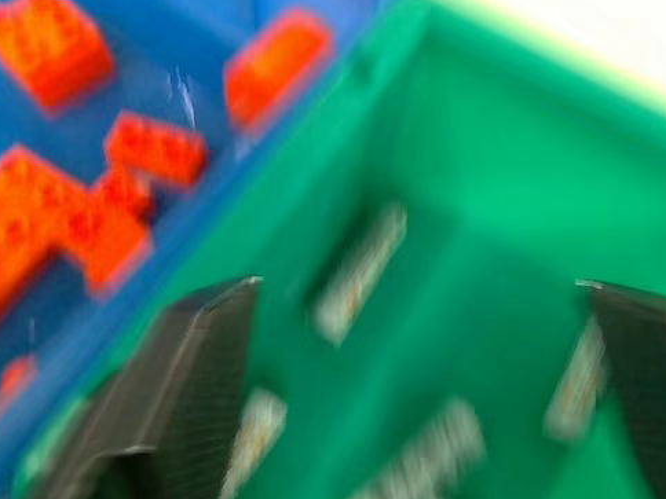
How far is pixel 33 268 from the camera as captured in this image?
170 millimetres

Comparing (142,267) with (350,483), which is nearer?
(142,267)

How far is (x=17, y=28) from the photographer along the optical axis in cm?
19.7

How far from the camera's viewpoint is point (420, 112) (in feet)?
0.578

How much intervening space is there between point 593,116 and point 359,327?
0.099 meters

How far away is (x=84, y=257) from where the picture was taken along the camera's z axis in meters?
0.169

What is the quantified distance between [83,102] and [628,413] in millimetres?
202

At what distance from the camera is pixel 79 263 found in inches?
6.83

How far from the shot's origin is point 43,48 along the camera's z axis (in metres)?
0.195

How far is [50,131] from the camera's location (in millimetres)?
198

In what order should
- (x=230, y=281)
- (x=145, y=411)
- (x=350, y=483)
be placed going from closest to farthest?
(x=145, y=411) < (x=230, y=281) < (x=350, y=483)

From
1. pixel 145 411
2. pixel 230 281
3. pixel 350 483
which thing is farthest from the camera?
pixel 350 483

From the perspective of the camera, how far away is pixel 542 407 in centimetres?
18.1

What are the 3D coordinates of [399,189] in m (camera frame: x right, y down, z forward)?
(0.026, -0.023, 0.208)

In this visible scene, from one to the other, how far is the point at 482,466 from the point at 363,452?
0.038 metres

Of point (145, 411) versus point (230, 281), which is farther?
point (230, 281)

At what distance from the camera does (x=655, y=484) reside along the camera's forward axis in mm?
75

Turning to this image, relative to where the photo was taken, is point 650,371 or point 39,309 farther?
point 39,309

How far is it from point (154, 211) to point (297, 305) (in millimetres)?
59

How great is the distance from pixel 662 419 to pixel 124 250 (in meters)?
0.149

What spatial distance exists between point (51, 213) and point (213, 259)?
86 millimetres

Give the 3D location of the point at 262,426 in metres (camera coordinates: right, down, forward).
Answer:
(-0.022, 0.056, 0.171)

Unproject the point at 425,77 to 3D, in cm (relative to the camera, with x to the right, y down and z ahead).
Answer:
(2.8, -5.2, 16.4)
